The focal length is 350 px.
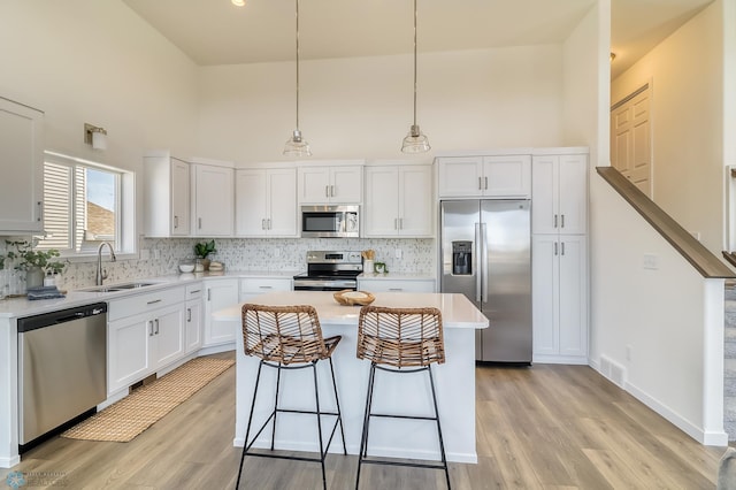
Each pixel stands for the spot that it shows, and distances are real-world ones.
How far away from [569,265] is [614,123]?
10.2ft

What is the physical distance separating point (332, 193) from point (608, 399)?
135 inches

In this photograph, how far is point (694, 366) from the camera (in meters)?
2.34

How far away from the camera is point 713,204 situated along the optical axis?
3.41 m

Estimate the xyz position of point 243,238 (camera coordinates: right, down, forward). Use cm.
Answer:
(-171, -9, 475)

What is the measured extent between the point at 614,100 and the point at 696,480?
5196mm

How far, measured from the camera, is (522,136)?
4414 mm

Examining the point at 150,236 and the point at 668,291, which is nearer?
the point at 668,291

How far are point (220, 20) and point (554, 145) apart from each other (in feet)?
13.7

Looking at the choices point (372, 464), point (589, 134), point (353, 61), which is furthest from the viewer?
point (353, 61)

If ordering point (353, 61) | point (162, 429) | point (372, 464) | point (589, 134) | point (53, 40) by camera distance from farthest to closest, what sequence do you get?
point (353, 61) > point (589, 134) > point (53, 40) > point (162, 429) > point (372, 464)

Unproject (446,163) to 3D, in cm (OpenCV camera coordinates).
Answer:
(86, -88, 378)

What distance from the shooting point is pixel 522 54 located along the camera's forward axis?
14.4 feet

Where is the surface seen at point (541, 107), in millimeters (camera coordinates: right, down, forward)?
(2192, -1740, 4391)

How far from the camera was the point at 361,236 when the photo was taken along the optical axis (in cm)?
431

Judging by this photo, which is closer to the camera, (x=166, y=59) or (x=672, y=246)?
(x=672, y=246)

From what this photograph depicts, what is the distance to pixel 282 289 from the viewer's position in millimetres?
4191

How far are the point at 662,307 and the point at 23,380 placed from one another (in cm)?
436

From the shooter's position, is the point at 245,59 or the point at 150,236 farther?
the point at 245,59

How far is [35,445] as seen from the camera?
2221mm

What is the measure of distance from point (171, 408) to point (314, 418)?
1343mm

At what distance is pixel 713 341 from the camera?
224 centimetres

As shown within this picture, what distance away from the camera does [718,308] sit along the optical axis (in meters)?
2.24
